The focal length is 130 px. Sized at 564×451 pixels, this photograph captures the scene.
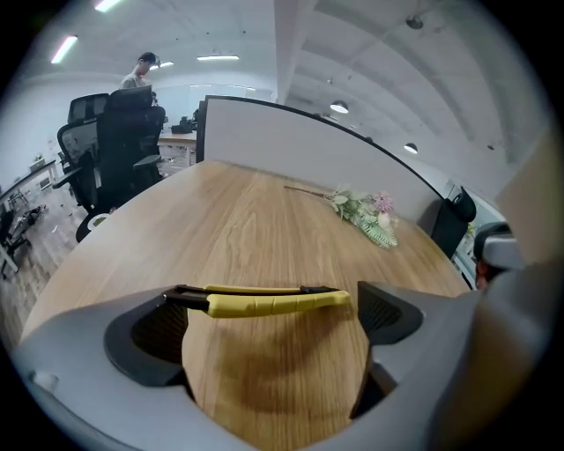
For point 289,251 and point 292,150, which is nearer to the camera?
point 289,251

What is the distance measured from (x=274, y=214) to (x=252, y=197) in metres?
0.08

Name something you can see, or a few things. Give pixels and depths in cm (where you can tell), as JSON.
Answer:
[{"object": "grey partition", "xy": [291, 141], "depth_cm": 44.3}, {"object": "knife", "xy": [273, 301]}]

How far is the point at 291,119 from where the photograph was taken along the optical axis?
0.40 m

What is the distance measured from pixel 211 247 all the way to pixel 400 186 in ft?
2.70

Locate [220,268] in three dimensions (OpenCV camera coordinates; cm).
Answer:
(-6.8, 5.3, 14.3)

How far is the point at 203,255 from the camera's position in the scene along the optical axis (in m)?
0.15

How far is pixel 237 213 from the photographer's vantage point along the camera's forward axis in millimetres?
237

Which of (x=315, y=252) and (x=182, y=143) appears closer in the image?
(x=315, y=252)

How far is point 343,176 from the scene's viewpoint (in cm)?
51.6

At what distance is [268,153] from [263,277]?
0.46 m

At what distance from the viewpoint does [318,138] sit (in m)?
0.43

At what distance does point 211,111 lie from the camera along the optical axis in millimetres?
367

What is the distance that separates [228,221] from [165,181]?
23.1 cm

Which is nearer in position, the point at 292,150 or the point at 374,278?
the point at 374,278

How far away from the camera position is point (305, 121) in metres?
0.40

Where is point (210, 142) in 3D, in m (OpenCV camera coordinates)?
(-0.269, -0.316, 0.436)

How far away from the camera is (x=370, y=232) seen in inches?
11.01
